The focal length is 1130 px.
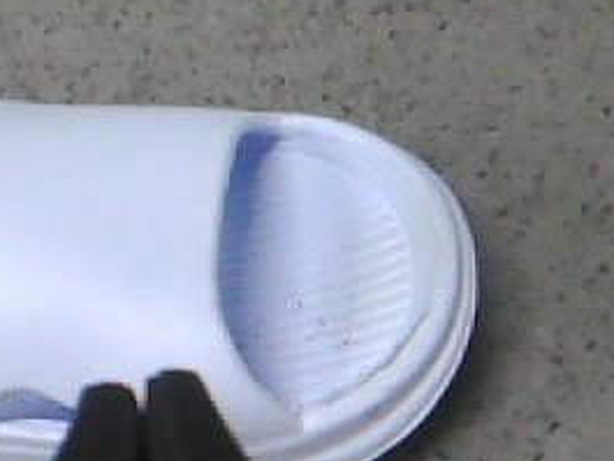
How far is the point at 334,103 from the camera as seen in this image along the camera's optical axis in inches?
12.06

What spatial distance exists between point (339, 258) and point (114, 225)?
51mm

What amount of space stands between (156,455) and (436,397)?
0.435ft

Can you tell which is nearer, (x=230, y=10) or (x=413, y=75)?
(x=413, y=75)

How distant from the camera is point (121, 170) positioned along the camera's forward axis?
9.55 inches

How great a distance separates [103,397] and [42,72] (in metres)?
0.254

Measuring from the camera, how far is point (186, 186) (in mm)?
240

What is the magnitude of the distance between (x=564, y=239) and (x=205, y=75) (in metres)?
0.116

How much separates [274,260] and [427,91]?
0.238 ft

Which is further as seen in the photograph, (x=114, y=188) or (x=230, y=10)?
(x=230, y=10)

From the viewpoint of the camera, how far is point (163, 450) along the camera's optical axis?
9.7cm

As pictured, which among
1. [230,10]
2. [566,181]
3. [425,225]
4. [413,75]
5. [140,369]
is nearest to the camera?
[140,369]

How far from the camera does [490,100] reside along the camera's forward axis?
29.4 centimetres

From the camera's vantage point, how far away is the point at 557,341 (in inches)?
9.76

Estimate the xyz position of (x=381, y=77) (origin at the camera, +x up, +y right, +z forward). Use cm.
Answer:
(4.1, 2.0, 30.8)

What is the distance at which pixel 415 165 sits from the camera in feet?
0.817

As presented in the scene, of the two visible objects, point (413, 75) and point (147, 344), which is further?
point (413, 75)

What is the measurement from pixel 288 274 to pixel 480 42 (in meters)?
0.094

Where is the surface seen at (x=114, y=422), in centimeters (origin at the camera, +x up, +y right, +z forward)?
(-1.7, -1.7, 10.1)

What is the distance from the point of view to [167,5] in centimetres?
35.1

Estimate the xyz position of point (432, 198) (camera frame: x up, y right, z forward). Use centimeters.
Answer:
(0.7, 2.6, 24.2)

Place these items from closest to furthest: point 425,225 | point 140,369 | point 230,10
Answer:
1. point 140,369
2. point 425,225
3. point 230,10

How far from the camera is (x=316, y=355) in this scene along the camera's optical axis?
0.771ft
